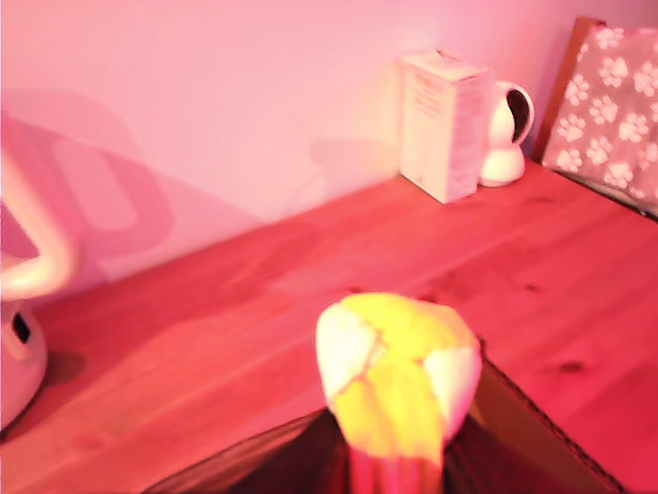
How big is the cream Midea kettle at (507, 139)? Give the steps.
Real size ≈ 11.4 cm
Edges: (502, 183), (515, 84)
Apparent size = √((515 - 502)² + (183 - 84)²) = 100 px
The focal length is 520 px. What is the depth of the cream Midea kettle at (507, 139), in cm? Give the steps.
Distance = focal length × real size / apparent size = 520 × 11.4 / 100 = 59.3 cm
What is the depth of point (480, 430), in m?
0.099
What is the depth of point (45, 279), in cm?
33.9
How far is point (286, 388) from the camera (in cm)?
42.2
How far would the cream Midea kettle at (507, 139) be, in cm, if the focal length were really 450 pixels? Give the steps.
Distance = focal length × real size / apparent size = 450 × 11.4 / 100 = 51.3 cm
